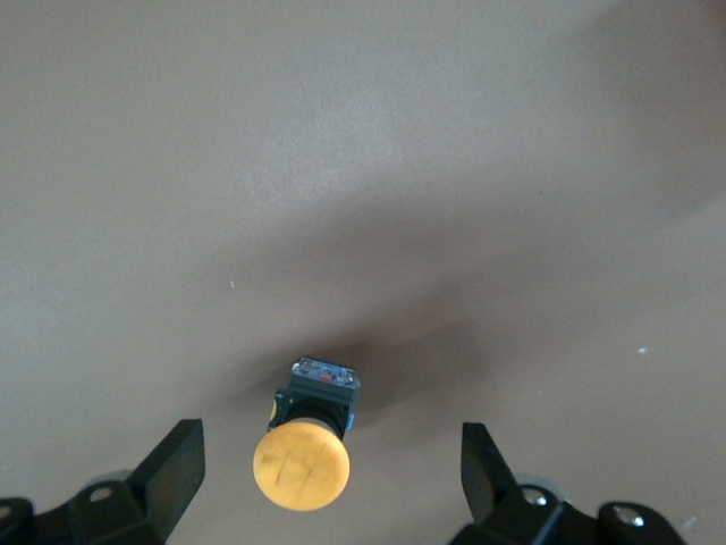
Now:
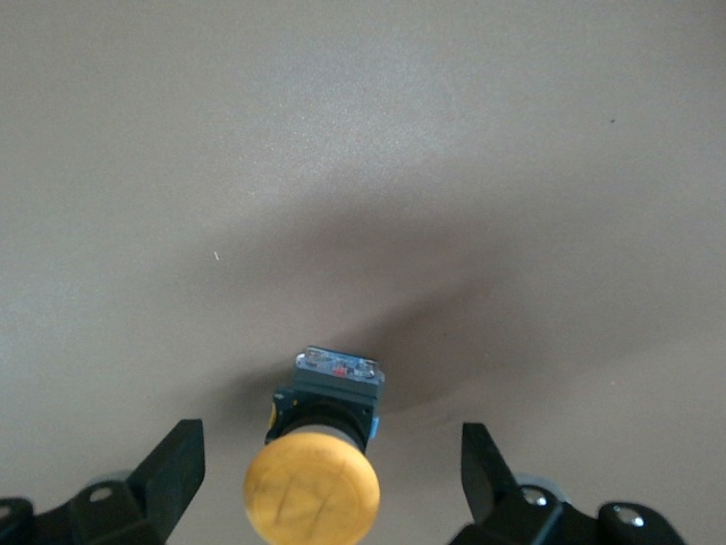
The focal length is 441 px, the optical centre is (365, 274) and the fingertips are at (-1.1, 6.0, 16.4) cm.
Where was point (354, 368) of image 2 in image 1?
[337, 375]
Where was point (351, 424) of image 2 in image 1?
[332, 418]
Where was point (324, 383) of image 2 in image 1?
[314, 386]
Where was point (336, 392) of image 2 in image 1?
[322, 394]
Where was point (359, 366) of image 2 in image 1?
[341, 374]
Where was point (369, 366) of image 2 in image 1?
[349, 374]
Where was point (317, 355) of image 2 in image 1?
[308, 364]
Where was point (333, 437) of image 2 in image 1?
[318, 426]
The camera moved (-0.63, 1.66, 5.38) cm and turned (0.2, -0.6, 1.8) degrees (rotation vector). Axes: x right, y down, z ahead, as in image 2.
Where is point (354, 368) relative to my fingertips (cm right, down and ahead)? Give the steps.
In image 1: (337, 375)
Lens distortion: small
Corrected for the turn = (337, 375) rotated by (-0.2, 0.6, -1.8) degrees = (345, 377)
Shift in x = 345 - 354 = -9 px, too small to triangulate
Depth by eye ~ 17.4 cm
Right of the camera = (x - centre x) * depth / focal length = (354 - 365) * 17.4 / 441 = -0.4 cm
Down from the camera = (y - centre y) * depth / focal length = (368 - 274) * 17.4 / 441 = 3.7 cm
From the fingertips = (right, down, depth) - fingertips = (-0.4, 3.7, 17.4) - (-1.1, 6.0, 16.4) = (0.7, -2.3, 1.0) cm
Would closing now pinch that exact spot? no
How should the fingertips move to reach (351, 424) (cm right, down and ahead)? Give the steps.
In image 1: (332, 418)
Lens distortion: small, but the shift is too small to rely on once the turn is undone
Depth by eye ~ 14.5 cm
Right of the camera = (x - centre x) * depth / focal length = (351 - 365) * 14.5 / 441 = -0.5 cm
Down from the camera = (y - centre y) * depth / focal length = (424 - 274) * 14.5 / 441 = 4.9 cm
From the fingertips = (right, down, depth) - fingertips = (-0.5, 4.9, 14.5) - (-1.1, 6.0, 16.4) = (0.6, -1.1, -1.9) cm
Would closing now pinch that exact spot? maybe
